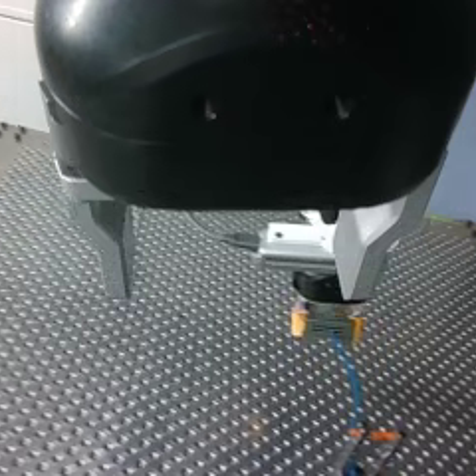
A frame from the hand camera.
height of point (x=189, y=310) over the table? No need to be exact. around 0.00 metres
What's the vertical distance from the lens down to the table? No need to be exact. around 0.45 metres
